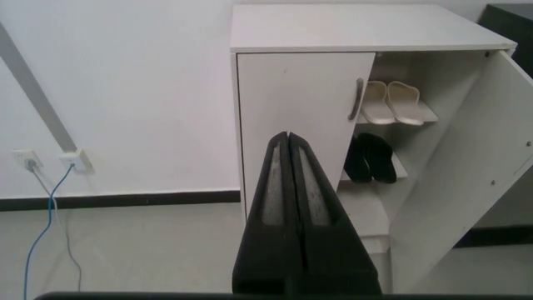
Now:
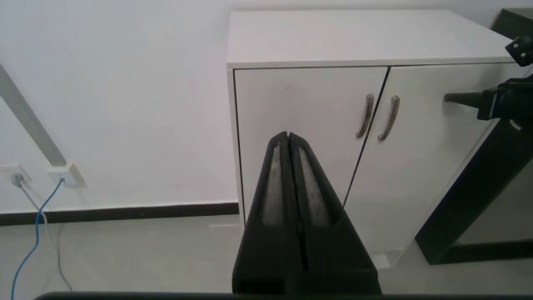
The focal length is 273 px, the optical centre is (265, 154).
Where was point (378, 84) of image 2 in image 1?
[367, 69]
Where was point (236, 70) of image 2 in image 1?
[239, 54]
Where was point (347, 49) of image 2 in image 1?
[339, 37]
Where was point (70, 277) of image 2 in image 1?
[80, 261]
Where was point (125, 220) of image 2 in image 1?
[131, 207]
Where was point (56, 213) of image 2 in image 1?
[65, 199]
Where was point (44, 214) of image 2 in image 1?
[55, 200]
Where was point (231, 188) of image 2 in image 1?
[233, 175]
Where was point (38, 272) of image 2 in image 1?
[49, 254]
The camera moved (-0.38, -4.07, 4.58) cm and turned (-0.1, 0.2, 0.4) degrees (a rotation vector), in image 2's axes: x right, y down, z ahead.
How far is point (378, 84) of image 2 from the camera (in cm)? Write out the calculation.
Same point in image 1: (367, 69)
Lens distortion: small
Corrected for the turn = (367, 69) rotated by (0.1, -0.2, -0.4) degrees = (365, 68)
Shift in y = 68 - 84 = -16 px
Pixels from centre = 68 - 154 = -86 px
Depth = (focal length * move down - pixels from centre * move ahead) / shift = (273 * (-4.07) - (-86) * 4.58) / (-16) = (-1111.11 - (-393.88)) / (-16) = -717.23 / (-16) = 44.8 cm
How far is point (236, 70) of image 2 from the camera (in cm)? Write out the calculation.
Same point in image 1: (239, 54)
Lens distortion: small
Corrected for the turn = (239, 54) rotated by (0.1, -0.2, -0.4) degrees = (237, 54)
Shift in y = 54 - 70 = -16 px
Pixels from centre = 54 - 154 = -100 px
Depth = (focal length * move down - pixels from centre * move ahead) / shift = (273 * (-4.07) - (-100) * 4.58) / (-16) = (-1111.11 - (-458)) / (-16) = -653.11 / (-16) = 40.8 cm
